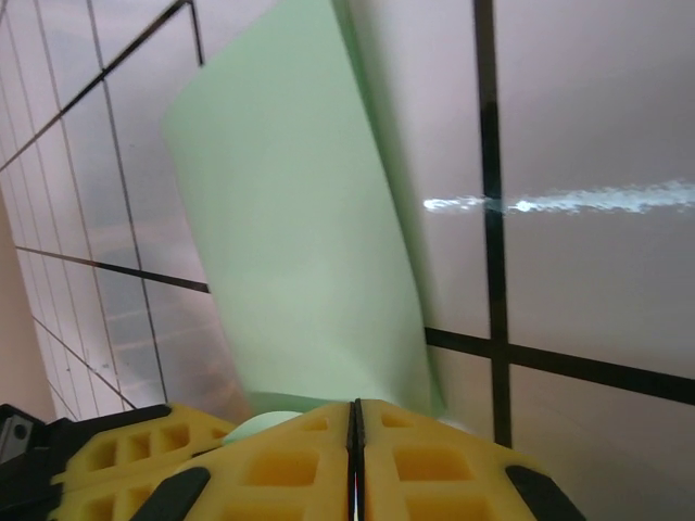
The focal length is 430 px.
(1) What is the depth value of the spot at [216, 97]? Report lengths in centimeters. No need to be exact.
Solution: 14cm.
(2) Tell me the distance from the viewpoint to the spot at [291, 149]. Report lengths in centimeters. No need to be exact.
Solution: 11cm.
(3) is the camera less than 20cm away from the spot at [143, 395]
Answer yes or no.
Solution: No.
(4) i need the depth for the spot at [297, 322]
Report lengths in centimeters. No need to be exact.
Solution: 13cm.
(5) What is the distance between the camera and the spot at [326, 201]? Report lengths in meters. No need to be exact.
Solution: 0.11m.
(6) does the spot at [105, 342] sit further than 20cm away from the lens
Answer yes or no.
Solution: Yes.
